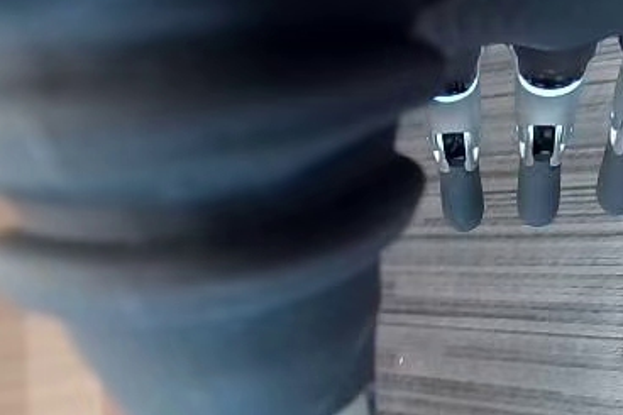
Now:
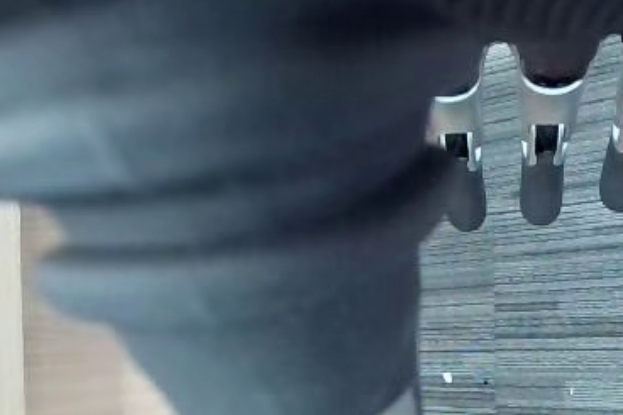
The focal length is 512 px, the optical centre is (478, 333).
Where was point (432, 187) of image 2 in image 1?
on the gripper
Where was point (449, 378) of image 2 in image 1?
hidden
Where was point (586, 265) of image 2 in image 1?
[416, 252]
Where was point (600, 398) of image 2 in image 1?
[421, 368]
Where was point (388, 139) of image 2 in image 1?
on the gripper
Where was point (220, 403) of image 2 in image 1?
on the gripper
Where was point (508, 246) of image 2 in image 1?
hidden
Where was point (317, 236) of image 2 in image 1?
on the gripper
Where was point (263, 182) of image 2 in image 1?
on the gripper
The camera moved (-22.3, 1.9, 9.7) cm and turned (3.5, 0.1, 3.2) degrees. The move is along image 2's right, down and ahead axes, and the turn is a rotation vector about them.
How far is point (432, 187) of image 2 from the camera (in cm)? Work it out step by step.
Same point in image 1: it moves with the camera, so can't triangulate
Depth ≈ 4.9 cm
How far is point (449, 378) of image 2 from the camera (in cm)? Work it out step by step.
Same point in image 1: hidden, so can't triangulate
Depth ≈ 70.5 cm
